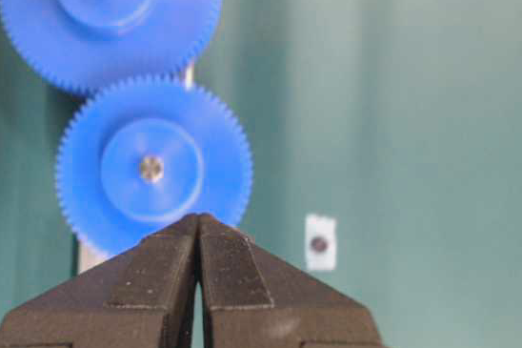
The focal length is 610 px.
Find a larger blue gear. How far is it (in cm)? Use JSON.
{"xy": [90, 34], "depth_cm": 32.1}
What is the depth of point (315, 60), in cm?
37.3
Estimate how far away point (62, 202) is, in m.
0.31
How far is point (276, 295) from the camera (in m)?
0.10
